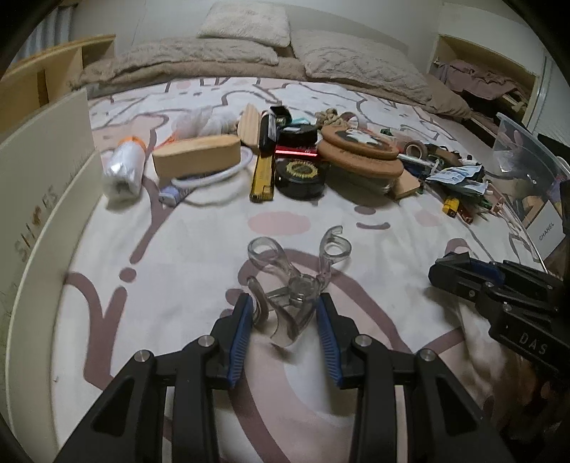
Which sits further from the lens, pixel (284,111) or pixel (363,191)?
pixel (284,111)
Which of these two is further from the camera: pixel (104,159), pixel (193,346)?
pixel (104,159)
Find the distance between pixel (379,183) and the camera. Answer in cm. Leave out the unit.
20.1
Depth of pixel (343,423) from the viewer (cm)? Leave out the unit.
8.1
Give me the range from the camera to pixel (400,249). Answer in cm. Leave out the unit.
16.6
